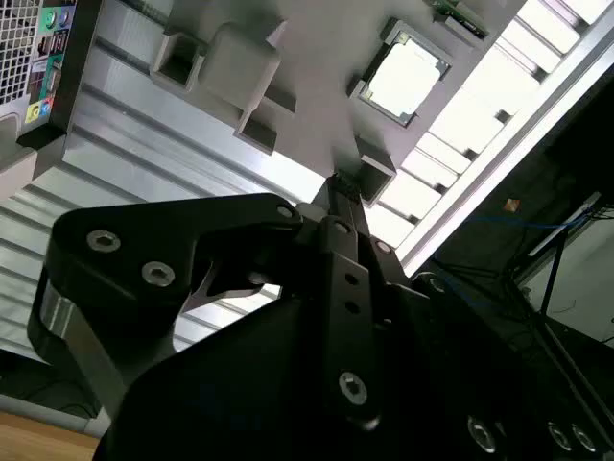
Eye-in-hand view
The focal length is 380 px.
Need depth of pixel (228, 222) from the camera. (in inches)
4.0
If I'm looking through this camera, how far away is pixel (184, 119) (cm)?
31.9
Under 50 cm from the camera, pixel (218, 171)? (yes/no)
yes
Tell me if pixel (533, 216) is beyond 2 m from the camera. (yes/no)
no
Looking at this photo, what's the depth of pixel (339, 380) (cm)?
6.6
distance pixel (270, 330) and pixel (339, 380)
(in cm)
1.7
